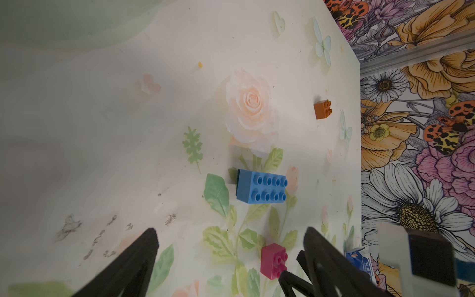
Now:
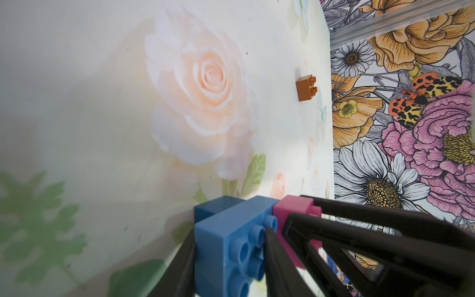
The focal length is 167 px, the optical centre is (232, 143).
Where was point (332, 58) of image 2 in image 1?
[364, 85]
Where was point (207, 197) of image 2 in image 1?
[245, 161]
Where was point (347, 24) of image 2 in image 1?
[378, 55]
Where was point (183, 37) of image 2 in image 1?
[240, 82]
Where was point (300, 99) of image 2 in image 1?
[317, 118]
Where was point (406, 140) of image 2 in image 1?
[444, 167]
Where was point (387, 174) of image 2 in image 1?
[423, 200]
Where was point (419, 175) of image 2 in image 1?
[460, 204]
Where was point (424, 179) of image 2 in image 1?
[466, 209]
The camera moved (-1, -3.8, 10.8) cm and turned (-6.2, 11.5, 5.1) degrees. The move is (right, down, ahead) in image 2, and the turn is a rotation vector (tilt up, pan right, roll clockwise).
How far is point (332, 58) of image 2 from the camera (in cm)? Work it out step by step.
Match in image 1: (364, 85)
Lens distortion: small, but non-square pixels can throw off triangulation
Estimated depth ≈ 63.6 cm
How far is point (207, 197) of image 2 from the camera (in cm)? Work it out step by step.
Match in image 1: (245, 161)
Lens distortion: small
Without the rotation = (245, 161) rotated by (6.2, -11.5, -5.1) degrees = (212, 143)
Disparity in y = 143 - 197 = -54 px
Pixels from centre = 143 - 143 = 0 px
Depth = (focal length × move down - pixels from centre × move ahead) / disparity = (167 × (-3.8) - 0 × 10.8) / (-54) = (-634.6 - 0) / (-54) = -634.6 / (-54) = 11.8 cm
